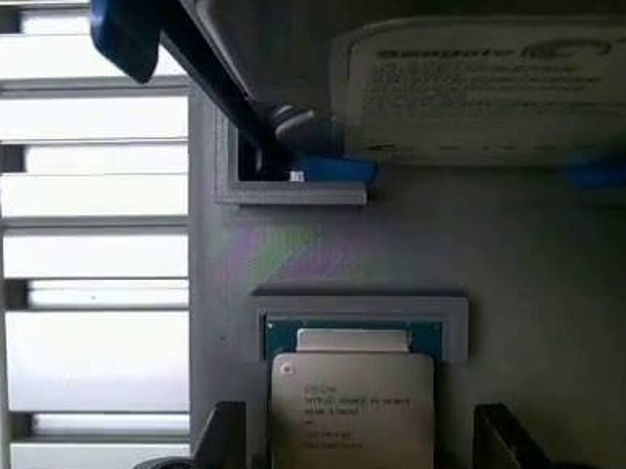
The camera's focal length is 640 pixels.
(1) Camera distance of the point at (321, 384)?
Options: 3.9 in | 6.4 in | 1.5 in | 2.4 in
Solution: 6.4 in
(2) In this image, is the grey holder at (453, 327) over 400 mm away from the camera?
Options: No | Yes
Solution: No
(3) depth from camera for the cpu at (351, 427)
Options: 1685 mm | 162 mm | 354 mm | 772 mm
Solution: 162 mm
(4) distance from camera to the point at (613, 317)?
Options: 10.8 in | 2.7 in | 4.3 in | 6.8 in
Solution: 6.8 in
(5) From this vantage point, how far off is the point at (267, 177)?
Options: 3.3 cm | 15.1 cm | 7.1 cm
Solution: 15.1 cm
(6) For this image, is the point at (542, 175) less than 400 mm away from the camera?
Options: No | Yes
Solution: Yes
